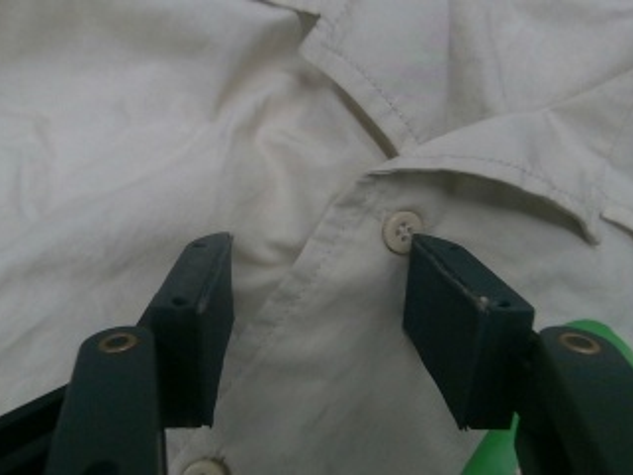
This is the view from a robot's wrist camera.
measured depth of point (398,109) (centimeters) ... 12.8
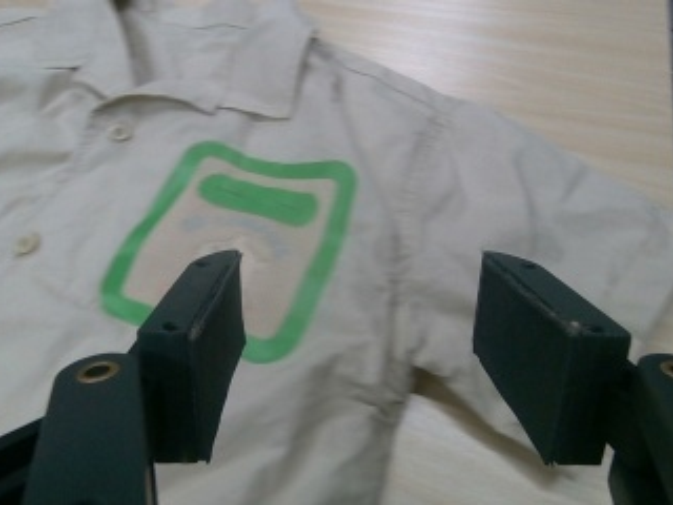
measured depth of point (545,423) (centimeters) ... 7.7
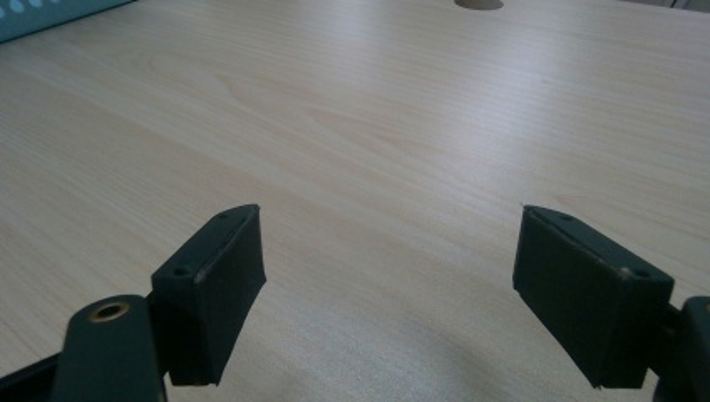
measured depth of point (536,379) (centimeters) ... 11.4
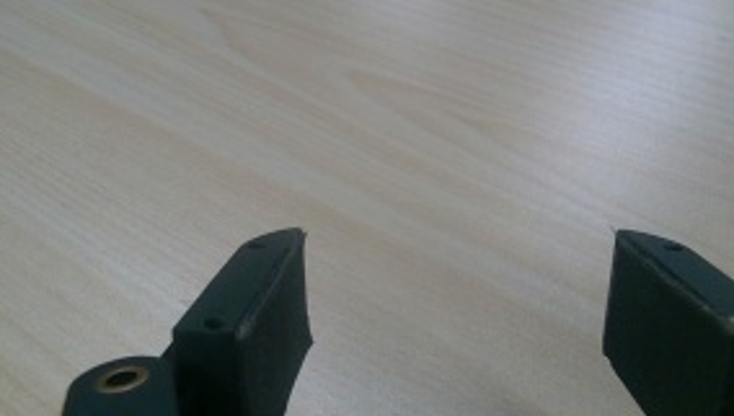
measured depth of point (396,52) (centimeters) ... 23.3
